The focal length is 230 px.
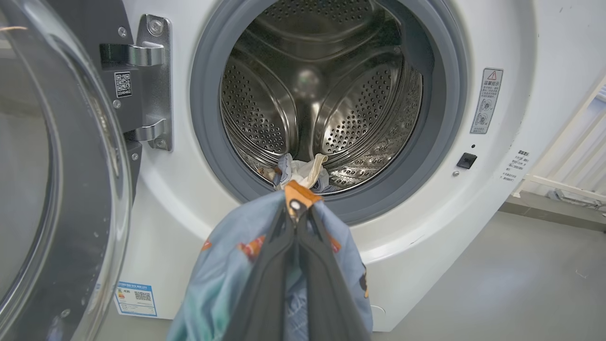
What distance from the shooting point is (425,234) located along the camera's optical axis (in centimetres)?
36.4

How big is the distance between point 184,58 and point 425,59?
0.27 metres

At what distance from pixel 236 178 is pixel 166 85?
0.439 feet

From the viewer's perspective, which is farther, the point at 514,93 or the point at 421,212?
the point at 421,212

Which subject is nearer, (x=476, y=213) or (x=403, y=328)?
(x=476, y=213)

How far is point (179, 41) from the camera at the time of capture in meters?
0.23

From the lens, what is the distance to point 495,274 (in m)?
0.80

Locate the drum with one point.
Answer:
(331,95)

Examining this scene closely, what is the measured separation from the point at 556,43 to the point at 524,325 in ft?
2.70

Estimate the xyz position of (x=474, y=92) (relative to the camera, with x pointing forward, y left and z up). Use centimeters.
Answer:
(27.0, -20.4, 8.4)

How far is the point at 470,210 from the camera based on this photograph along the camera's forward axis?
337 mm

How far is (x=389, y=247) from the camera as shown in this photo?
1.226 feet

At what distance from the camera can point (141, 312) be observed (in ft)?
1.33

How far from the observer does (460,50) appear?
0.24 metres

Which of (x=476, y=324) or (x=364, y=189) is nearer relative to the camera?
(x=364, y=189)

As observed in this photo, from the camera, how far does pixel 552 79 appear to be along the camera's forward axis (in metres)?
0.25

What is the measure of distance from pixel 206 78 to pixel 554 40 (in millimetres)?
369

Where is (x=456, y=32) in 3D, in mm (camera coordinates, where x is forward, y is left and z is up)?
(234, -160, 135)
